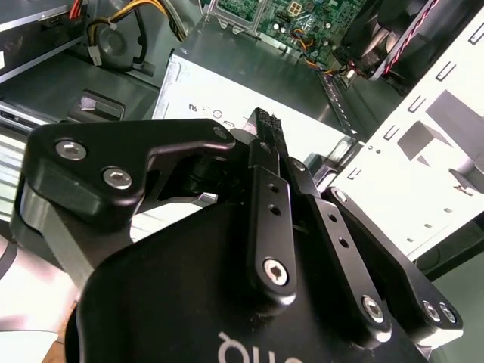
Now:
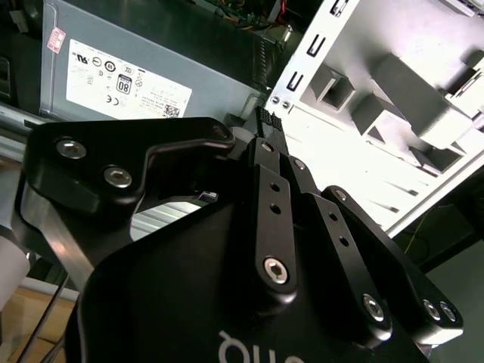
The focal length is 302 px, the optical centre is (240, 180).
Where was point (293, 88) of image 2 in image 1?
[388, 138]
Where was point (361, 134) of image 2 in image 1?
[410, 159]
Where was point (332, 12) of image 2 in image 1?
[437, 78]
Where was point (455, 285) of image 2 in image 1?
[466, 291]
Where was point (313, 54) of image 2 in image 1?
[412, 111]
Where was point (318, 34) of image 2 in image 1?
[420, 95]
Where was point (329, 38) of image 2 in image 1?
[429, 99]
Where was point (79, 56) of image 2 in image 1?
[190, 105]
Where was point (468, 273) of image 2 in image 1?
[480, 280]
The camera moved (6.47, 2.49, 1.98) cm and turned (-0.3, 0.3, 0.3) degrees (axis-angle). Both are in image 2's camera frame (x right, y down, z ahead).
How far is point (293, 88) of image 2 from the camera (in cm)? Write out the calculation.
Same point in image 1: (388, 138)
Lens distortion: small
Without the rotation = (388, 138) rotated by (0.3, -0.3, -0.3) degrees = (386, 136)
Shift in x = 386 - 293 = 93 px
Pixels from centre = 386 - 240 = 146 px
Depth = (focal length * move right - pixels from centre * move ahead) / shift = (302 * 6.47 - 146 * 1.98) / 93 = (1953.94 - 289.08) / 93 = 1664.86 / 93 = 17.9 cm
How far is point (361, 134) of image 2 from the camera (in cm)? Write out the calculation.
Same point in image 1: (410, 159)
Lens distortion: small
Without the rotation = (410, 159) rotated by (0.3, -0.3, -0.3) degrees = (408, 157)
Shift in x = 408 - 361 = 47 px
Pixels from centre = 408 - 240 = 168 px
Depth = (focal length * move right - pixels from centre * move ahead) / shift = (302 * 6.47 - 168 * 1.98) / 47 = (1953.94 - 332.64) / 47 = 1621.3 / 47 = 34.5 cm
